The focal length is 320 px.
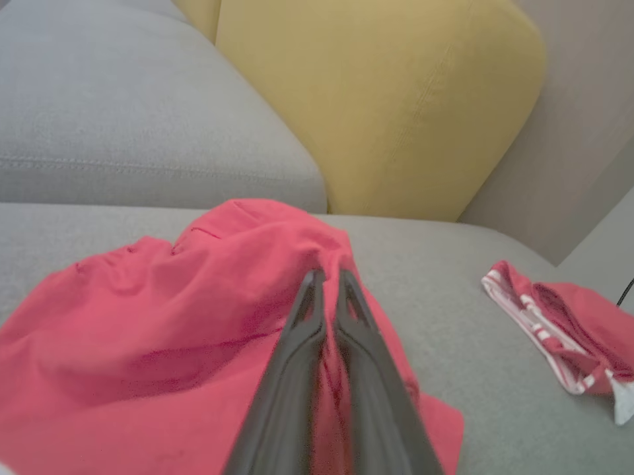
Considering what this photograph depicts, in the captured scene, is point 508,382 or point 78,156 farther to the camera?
point 78,156

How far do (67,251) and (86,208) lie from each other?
0.210 ft

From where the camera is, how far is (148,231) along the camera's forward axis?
25.6 centimetres

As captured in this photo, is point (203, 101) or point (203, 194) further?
point (203, 101)

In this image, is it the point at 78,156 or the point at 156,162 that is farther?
the point at 156,162

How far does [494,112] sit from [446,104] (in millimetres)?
112

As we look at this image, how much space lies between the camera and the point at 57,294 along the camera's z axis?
0.508ft

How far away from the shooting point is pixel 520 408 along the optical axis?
0.220m

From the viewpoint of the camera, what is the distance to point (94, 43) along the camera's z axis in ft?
2.015

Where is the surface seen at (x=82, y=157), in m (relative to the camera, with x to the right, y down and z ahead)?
(-0.268, -0.092, 0.374)

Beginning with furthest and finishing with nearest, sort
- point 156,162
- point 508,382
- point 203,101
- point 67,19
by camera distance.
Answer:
point 67,19
point 203,101
point 156,162
point 508,382

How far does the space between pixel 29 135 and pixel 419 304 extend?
447mm

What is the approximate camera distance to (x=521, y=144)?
25.04 inches

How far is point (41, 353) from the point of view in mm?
131

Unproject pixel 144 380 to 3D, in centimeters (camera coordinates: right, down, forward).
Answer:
(-6.8, 5.7, 12.6)

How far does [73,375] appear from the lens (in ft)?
0.410

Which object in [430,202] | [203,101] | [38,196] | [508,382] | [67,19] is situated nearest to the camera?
[508,382]

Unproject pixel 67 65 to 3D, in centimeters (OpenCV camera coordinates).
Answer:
(-37.5, -25.9, 49.0)

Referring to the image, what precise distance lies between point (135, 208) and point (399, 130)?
39.3 cm

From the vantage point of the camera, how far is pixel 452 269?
358 mm

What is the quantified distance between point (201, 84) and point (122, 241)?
484 millimetres

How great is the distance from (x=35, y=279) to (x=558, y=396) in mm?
381

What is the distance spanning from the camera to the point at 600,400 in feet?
0.858
